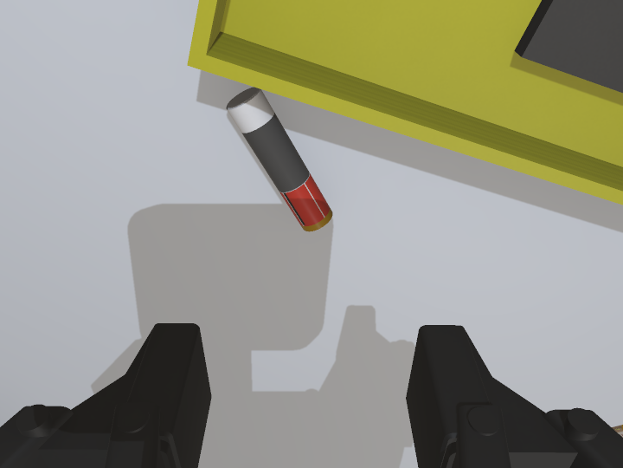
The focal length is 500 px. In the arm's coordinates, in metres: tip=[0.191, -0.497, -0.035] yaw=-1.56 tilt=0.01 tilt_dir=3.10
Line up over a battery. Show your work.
Battery: pixel (279, 158)
Spot straight below the gripper: (310, 211)
Offset right in the image ≈ -0.009 m
Offset up in the image ≈ 0.018 m
Image right, in the arm's axes = (cos(yaw), sin(yaw)) = (cos(-1.56), sin(-1.56)) = (0.011, -1.000)
Image up, in the arm's axes = (-sin(yaw), cos(yaw)) = (1.000, 0.011)
Move = offset right · image right + offset up · image up = -0.009 · (0.011, -1.000) + 0.018 · (1.000, 0.011) = (0.018, 0.009) m
New position = tip + move = (0.191, -0.497) + (0.018, 0.009) = (0.209, -0.488) m
Length of the move = √(0.018² + 0.009²) = 0.02012 m
Lined up before moving (within 0.02 m)? 0.02012 ≥ 0.02, so no
